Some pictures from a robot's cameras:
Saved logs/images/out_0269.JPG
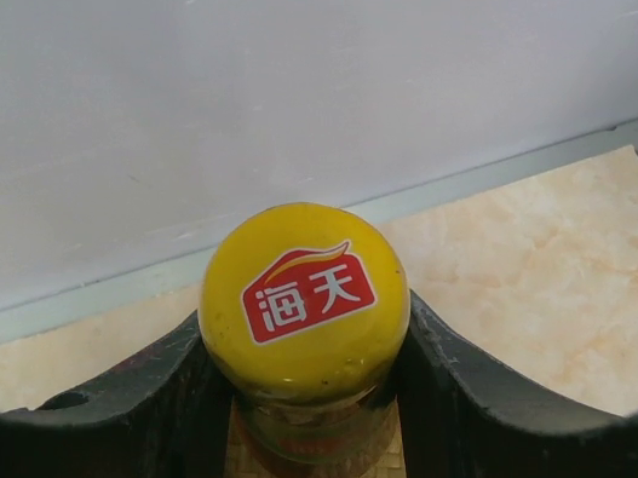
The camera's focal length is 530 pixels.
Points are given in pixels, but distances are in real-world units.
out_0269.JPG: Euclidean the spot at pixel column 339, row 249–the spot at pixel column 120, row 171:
172 mm
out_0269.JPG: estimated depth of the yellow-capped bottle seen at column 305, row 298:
95 mm
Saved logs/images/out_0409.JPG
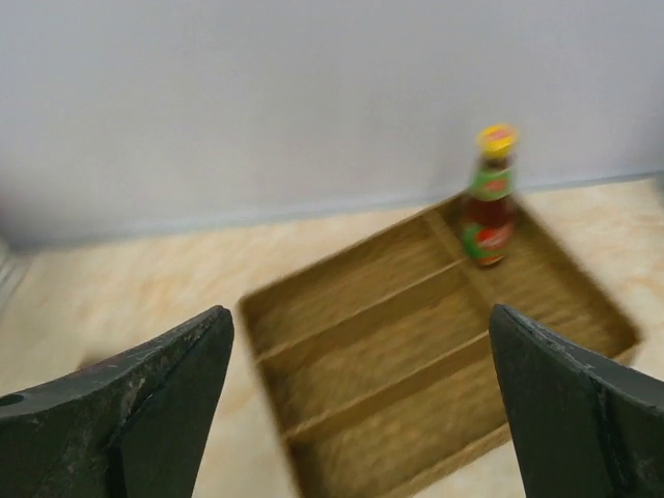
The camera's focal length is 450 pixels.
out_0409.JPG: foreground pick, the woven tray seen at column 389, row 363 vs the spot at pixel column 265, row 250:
the woven tray seen at column 389, row 363
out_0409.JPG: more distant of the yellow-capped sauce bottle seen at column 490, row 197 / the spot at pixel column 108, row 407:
the yellow-capped sauce bottle seen at column 490, row 197
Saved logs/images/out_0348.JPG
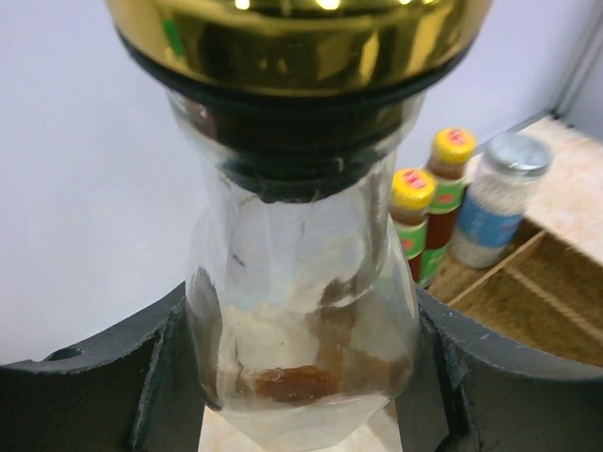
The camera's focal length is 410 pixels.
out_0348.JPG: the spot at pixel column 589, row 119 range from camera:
717 mm
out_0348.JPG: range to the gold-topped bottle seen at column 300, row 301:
79 mm
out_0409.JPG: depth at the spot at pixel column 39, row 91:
522 mm
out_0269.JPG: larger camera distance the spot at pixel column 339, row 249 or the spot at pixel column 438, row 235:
the spot at pixel column 438, row 235
